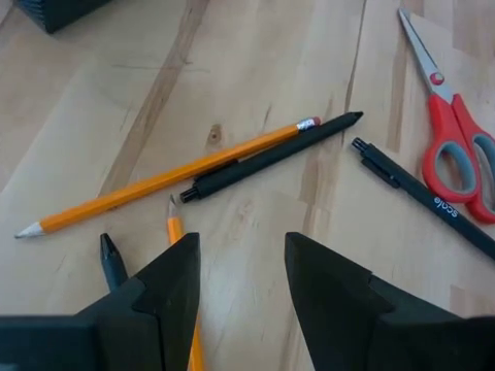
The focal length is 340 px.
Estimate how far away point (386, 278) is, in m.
0.196
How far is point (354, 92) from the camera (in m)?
0.244
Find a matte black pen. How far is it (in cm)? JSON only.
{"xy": [225, 175], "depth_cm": 18.8}
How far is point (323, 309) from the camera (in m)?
0.077
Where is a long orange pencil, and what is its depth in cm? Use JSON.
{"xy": [152, 184], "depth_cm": 17.8}
